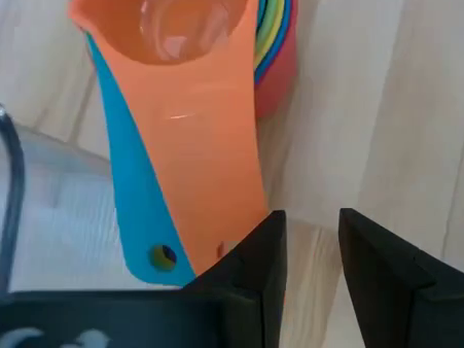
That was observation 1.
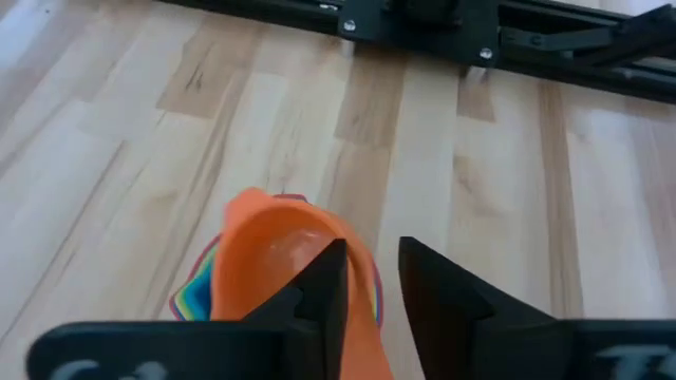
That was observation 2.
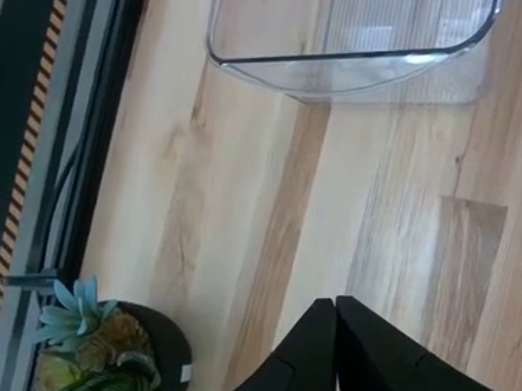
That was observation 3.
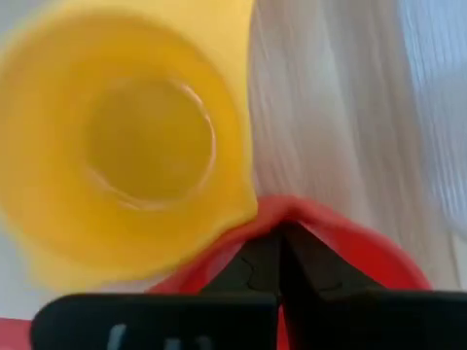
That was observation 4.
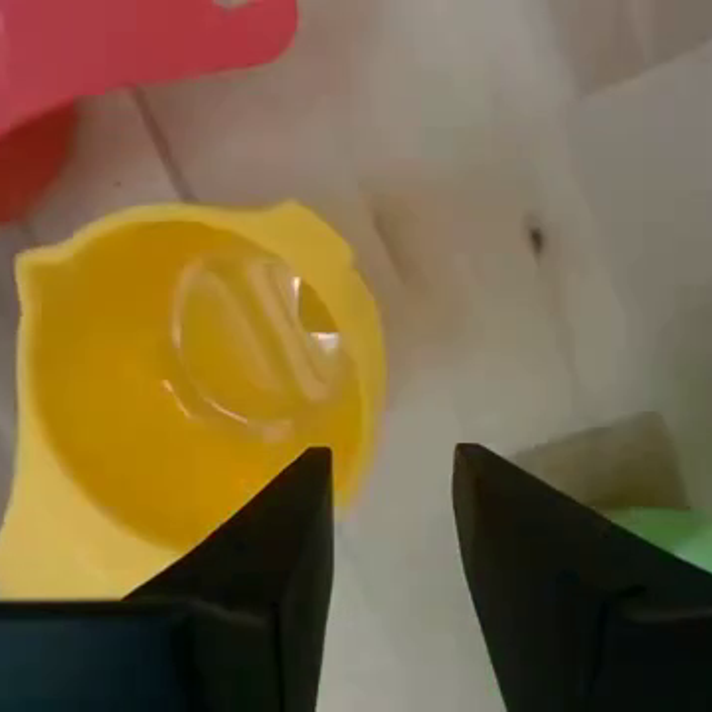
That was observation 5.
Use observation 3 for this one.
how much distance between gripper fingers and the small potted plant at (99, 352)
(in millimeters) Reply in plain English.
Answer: Distance is 221 mm.
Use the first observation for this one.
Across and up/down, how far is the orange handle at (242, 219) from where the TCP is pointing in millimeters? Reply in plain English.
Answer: It needs 22 mm to the left and 3 mm up.
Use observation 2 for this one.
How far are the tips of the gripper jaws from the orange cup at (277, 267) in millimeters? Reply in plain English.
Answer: About 55 mm.
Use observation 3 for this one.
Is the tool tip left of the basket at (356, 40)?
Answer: Yes.
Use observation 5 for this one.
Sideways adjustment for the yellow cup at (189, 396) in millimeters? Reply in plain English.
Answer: Best guess: 49 mm to the left.
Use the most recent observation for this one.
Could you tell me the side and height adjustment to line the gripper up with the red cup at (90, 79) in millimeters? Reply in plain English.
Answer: Translate 53 mm to the left and 64 mm up.
